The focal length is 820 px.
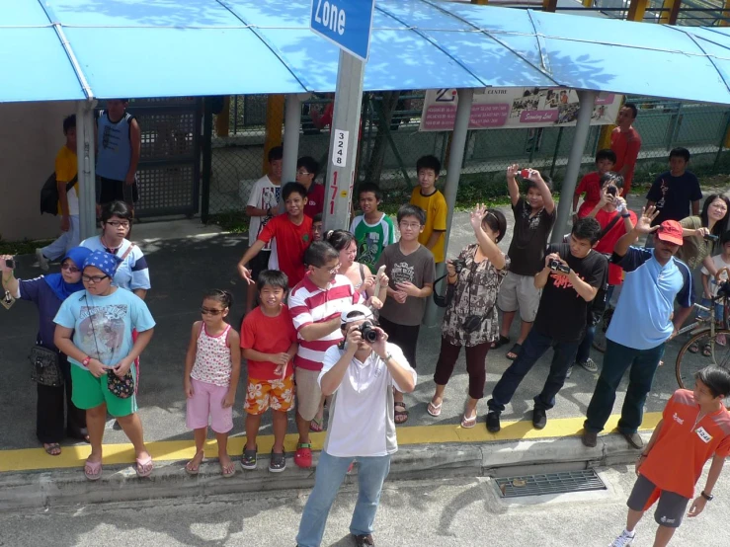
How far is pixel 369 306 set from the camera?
5559 mm

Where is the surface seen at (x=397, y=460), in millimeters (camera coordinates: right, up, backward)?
(230, -1320, -5793)

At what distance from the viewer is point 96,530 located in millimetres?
4980

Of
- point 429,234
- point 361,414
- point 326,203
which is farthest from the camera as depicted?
point 429,234

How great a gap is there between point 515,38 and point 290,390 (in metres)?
4.03

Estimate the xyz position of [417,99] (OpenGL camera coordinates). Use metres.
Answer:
(0.68, 2.25, -10.59)

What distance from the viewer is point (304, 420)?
547cm

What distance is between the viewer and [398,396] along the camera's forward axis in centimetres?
632

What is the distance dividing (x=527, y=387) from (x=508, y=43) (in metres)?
3.02

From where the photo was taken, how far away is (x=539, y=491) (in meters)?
5.92

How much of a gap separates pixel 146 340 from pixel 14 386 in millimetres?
1647

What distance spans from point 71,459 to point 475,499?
2728mm

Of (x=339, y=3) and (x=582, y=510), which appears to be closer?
(x=339, y=3)

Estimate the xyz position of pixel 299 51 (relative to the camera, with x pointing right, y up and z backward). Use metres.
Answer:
(-0.50, 1.68, -6.24)

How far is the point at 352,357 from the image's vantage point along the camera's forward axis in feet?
14.3

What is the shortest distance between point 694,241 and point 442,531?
3.82 m

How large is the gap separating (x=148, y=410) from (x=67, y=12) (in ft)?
9.71

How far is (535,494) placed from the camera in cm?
588

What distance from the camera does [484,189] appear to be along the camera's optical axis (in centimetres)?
1175

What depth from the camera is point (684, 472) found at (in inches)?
191

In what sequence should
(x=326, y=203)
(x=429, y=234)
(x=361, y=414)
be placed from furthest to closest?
1. (x=429, y=234)
2. (x=326, y=203)
3. (x=361, y=414)

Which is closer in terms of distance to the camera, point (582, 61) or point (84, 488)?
point (84, 488)

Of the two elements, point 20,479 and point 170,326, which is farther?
point 170,326
